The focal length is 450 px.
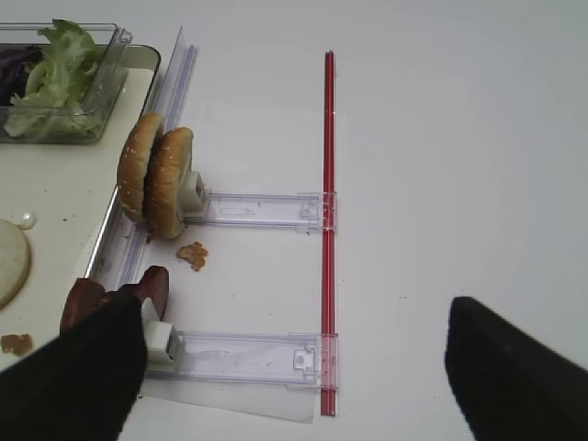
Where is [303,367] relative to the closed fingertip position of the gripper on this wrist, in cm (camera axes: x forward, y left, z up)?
(20.3, -0.5, -8.2)

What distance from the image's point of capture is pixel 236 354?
12.94 inches

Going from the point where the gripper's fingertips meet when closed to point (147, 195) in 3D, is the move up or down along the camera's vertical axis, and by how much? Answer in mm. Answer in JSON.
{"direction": "up", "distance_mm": 42}

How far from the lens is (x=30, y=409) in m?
0.07

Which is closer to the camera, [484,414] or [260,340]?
[484,414]

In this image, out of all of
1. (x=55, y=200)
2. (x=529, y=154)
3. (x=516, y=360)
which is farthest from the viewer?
(x=529, y=154)

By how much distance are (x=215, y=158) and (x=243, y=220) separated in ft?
0.26

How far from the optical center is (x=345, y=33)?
0.55m

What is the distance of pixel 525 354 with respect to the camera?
0.09 meters

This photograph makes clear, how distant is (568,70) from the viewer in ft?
1.67

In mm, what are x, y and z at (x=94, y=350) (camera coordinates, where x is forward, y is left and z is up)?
(93, 41, -29)

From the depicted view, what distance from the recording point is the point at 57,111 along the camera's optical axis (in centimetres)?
42.1

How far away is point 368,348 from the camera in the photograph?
331 millimetres

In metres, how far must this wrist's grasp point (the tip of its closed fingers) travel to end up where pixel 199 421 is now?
0.23

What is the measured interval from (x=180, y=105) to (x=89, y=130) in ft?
0.31

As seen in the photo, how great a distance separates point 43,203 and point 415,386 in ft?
1.14

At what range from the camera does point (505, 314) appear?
34.4cm

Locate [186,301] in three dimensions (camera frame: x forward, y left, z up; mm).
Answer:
(353, 86, -75)

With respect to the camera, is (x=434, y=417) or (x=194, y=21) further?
(x=194, y=21)

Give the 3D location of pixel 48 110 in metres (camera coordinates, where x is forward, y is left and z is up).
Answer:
(0.420, 0.231, 0.089)

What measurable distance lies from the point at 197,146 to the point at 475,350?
15.13 inches

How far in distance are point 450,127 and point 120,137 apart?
334mm

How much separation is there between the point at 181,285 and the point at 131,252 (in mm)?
55

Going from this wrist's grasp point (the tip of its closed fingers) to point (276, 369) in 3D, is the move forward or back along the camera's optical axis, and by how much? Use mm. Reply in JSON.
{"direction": "forward", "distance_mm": 203}

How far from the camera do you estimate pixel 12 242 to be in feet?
1.21

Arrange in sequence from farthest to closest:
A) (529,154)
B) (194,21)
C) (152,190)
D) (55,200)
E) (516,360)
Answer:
(194,21) > (529,154) > (55,200) > (152,190) > (516,360)
